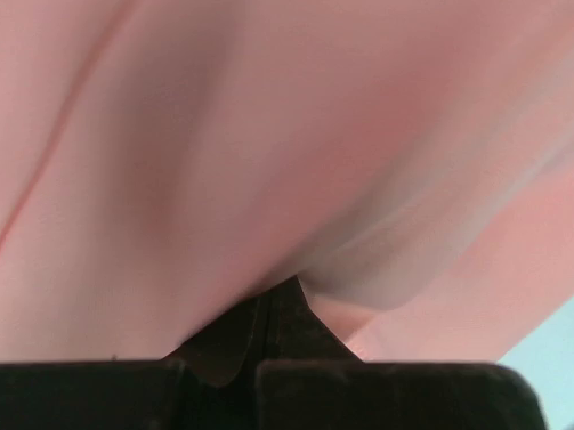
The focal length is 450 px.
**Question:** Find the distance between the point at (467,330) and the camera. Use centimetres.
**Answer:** I'd say 17.4 cm.

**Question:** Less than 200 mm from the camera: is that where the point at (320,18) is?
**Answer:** Yes

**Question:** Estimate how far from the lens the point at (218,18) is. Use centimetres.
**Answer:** 11.1 cm, roughly.

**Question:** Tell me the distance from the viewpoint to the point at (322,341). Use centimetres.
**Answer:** Somewhere near 8.7 cm.

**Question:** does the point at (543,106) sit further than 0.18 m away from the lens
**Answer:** No

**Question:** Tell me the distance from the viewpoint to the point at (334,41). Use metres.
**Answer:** Approximately 0.115 m.

